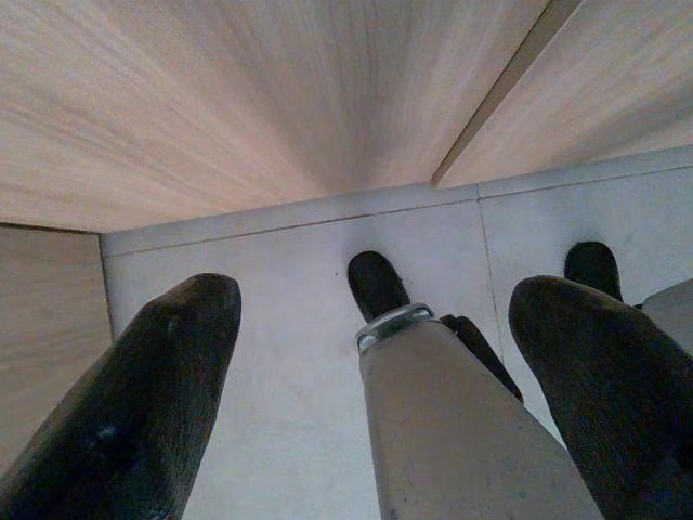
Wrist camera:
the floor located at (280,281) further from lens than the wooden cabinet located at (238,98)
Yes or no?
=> yes
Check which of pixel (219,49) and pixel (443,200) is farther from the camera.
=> pixel (443,200)
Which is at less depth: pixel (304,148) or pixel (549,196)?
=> pixel (304,148)
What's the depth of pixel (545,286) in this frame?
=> ~93 mm
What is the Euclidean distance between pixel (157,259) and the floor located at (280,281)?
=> ~191 mm
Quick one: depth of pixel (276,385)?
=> ~661 mm
